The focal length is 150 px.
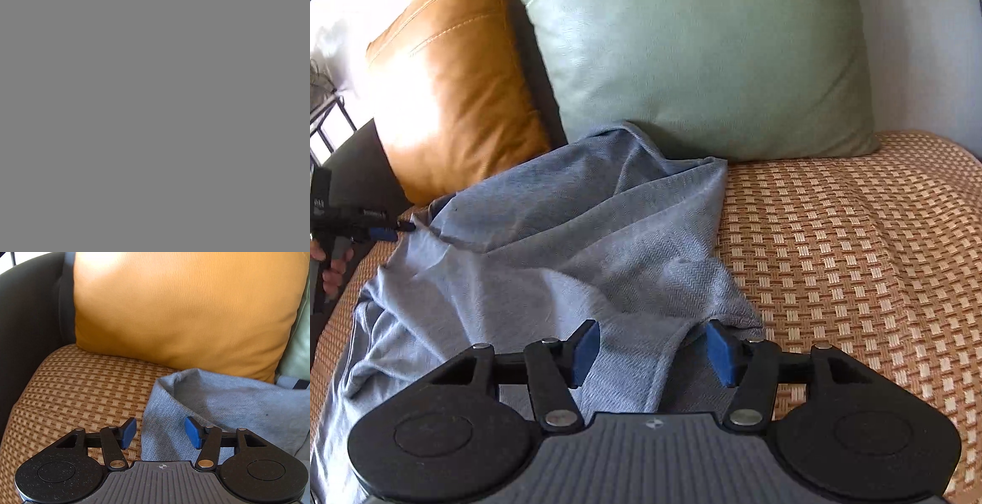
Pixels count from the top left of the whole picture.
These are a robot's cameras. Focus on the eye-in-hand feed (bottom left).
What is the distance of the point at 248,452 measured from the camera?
5.8 centimetres

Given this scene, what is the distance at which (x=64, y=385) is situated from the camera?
0.20 m

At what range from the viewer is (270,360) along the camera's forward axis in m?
0.20

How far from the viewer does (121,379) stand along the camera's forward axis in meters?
0.23

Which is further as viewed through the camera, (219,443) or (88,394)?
(88,394)

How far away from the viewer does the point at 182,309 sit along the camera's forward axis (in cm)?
17.4

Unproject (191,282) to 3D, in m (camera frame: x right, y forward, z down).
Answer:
(0.041, 0.149, -0.114)

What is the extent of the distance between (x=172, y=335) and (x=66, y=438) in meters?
0.18

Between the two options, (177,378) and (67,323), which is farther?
(67,323)

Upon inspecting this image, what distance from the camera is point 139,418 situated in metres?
0.18

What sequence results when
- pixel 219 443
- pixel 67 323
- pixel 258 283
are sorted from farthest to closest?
1. pixel 67 323
2. pixel 258 283
3. pixel 219 443

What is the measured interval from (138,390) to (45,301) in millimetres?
293

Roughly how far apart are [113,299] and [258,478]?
0.762 ft

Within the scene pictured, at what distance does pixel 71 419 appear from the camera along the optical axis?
0.557 ft

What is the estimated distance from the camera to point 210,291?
150 millimetres

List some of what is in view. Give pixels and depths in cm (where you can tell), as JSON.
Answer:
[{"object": "orange cushion", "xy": [175, 307], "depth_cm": 17.4}, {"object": "dark armrest", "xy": [25, 317]}, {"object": "grey-blue garment", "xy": [226, 404], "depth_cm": 18.2}]

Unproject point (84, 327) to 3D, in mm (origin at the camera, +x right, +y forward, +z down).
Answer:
(-123, 234, -88)

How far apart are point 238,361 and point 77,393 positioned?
9.61 inches
